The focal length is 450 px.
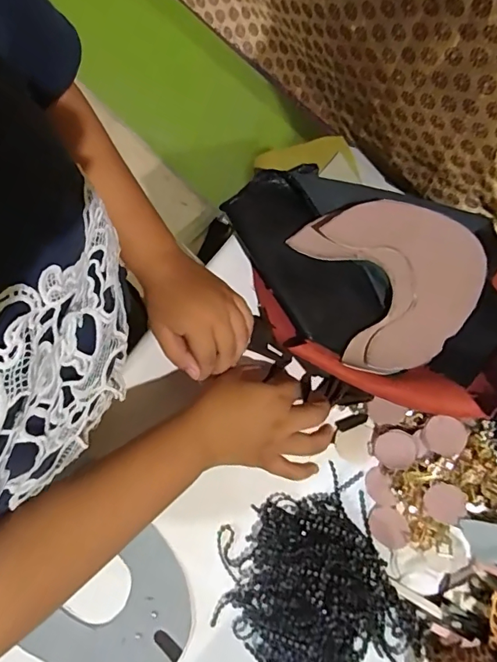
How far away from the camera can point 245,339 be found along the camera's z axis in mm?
413

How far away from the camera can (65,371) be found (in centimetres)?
26.2

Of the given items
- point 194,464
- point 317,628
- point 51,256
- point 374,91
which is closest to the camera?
point 51,256

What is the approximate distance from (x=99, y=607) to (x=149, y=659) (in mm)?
60

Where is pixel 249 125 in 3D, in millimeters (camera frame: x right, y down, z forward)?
(-2, -401, 819)

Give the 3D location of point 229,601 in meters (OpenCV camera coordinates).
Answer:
(-0.023, 0.236, 0.444)

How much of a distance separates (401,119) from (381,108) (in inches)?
1.12

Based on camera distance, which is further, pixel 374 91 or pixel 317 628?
pixel 374 91

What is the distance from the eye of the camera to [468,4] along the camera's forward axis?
335mm

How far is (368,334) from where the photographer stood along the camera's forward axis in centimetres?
46.2

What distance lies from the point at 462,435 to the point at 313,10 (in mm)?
440

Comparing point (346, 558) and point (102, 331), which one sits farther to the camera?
point (346, 558)

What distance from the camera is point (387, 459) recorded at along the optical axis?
466 mm

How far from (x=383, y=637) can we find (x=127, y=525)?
27.0 centimetres

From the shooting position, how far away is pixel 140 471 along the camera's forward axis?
1.135ft

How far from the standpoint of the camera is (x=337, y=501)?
0.466 m

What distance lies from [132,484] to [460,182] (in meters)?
0.441

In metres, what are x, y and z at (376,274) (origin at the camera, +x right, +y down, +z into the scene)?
(0.124, -0.062, 0.468)

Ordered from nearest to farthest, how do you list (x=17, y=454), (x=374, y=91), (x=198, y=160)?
(x=17, y=454) < (x=374, y=91) < (x=198, y=160)

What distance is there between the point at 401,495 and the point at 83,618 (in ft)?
1.005

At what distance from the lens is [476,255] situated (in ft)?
1.585

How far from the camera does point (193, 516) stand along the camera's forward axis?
44.5 cm

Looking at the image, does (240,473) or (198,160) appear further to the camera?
(198,160)
